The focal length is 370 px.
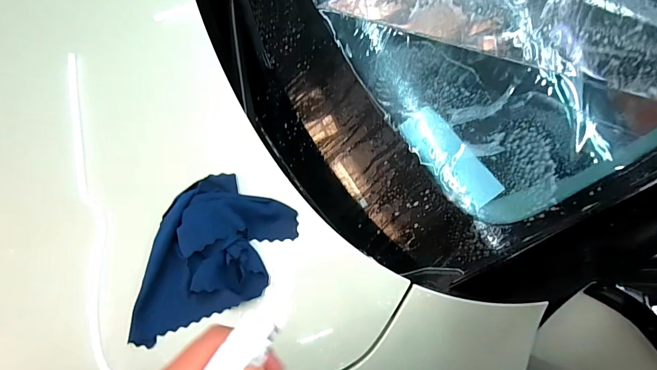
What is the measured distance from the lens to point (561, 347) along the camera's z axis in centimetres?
59.0

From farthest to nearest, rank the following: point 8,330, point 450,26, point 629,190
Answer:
point 8,330 → point 450,26 → point 629,190

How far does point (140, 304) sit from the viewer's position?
0.435 metres

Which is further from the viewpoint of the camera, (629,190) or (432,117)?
(432,117)

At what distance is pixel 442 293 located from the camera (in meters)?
0.429

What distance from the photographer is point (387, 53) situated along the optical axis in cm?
45.8

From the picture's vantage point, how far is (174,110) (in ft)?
6.969

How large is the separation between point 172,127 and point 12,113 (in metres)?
0.713

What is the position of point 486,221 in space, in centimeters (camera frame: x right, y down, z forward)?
(17.5, 4.1, 40.6)

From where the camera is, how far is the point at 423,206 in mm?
443

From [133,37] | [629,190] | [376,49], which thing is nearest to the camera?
[629,190]

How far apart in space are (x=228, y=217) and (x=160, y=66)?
194.6 cm

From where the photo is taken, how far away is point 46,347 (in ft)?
4.921

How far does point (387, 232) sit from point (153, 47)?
2.076 m

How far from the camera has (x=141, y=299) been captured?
0.438 m

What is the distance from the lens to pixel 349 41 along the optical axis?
0.492 metres

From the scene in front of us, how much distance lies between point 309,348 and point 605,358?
460 millimetres

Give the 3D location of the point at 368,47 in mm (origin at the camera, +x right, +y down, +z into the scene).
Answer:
(52, -177, 474)

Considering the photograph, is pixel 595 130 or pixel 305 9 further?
pixel 305 9

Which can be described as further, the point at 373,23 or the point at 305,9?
the point at 305,9

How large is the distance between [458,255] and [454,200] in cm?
6.4

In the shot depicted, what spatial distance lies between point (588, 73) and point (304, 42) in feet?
1.166

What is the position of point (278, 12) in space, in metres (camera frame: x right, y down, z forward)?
(-0.078, -0.269, 0.573)
